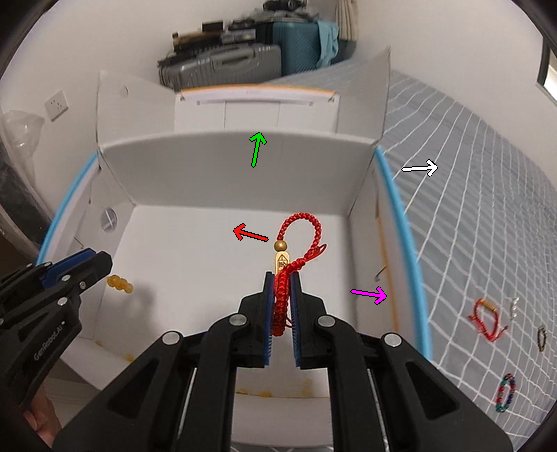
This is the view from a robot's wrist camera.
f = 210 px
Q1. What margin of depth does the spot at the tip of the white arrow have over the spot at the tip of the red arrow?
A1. Looks like 5.3 inches.

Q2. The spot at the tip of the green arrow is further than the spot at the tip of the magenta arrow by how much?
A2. 1.4 inches more distance.

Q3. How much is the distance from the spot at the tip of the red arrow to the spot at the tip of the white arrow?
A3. Looks like 18.1 inches.

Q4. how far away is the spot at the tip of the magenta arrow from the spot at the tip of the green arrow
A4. They're about 7.0 inches apart.

